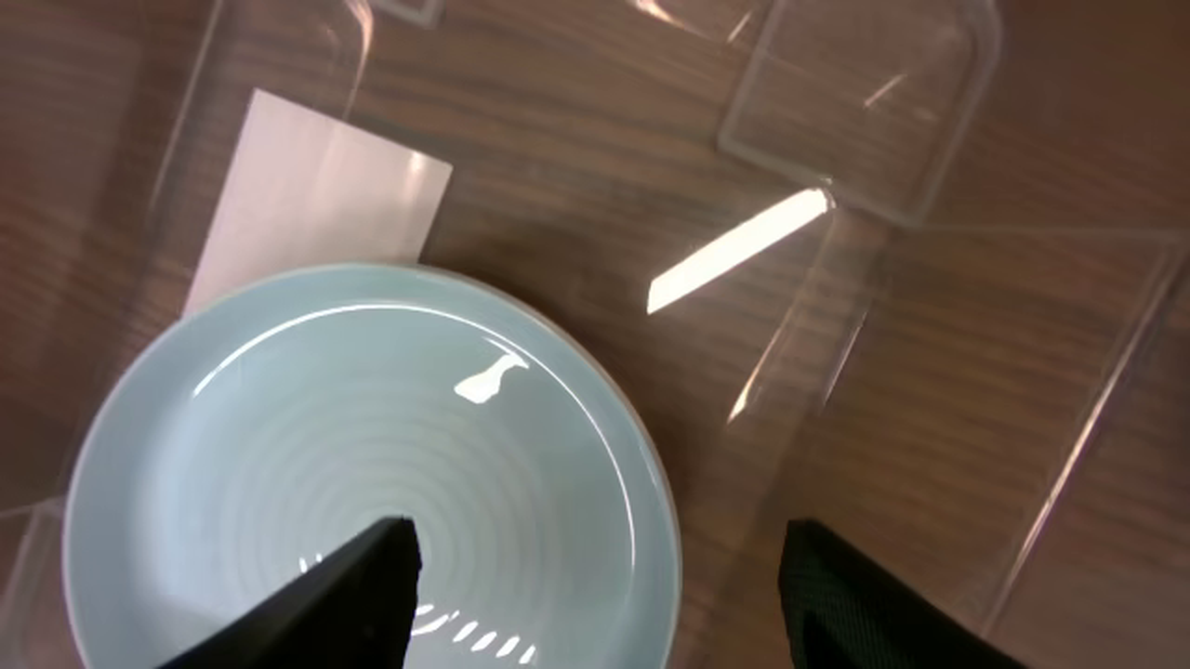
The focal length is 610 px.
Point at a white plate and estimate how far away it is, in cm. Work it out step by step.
Pixel: (369, 393)
Opposite edges: (76, 467), (656, 465)
Apparent span = √((656 − 76)² + (467 − 465)²) = 580 px
Actual span ≈ 17.5 cm
Distance = focal length × actual span / apparent span = 610 × 17.5 / 580 = 18.4 cm
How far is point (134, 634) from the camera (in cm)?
19.6
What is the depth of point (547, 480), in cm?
19.0
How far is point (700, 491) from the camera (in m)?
0.210
